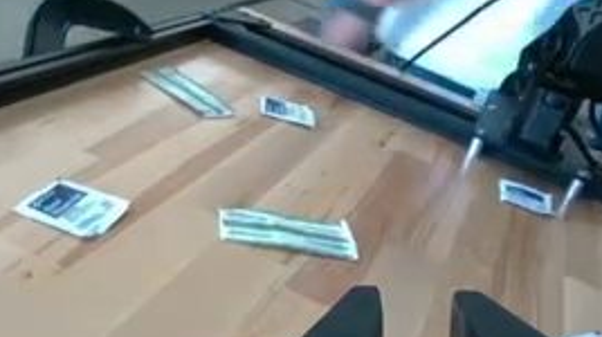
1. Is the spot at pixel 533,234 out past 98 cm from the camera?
No
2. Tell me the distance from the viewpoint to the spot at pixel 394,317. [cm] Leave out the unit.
42.3
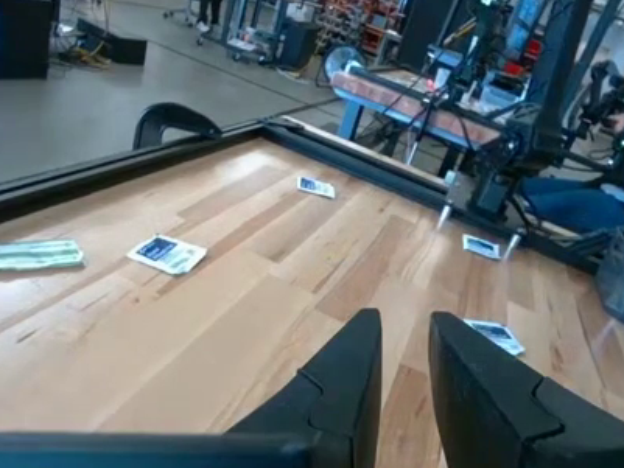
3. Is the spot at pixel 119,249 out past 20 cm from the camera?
Yes
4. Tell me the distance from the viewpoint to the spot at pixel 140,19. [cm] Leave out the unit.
516.1
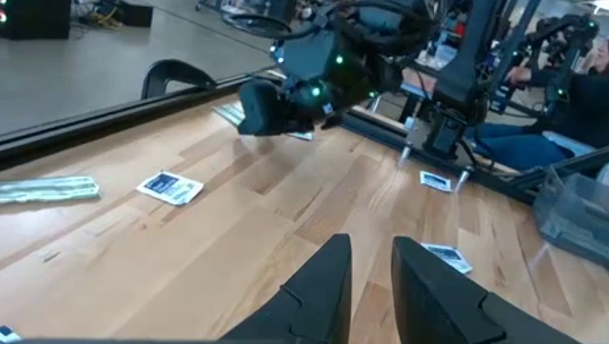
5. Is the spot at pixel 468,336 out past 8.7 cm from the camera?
No
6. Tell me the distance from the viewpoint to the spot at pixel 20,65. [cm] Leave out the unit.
313.8
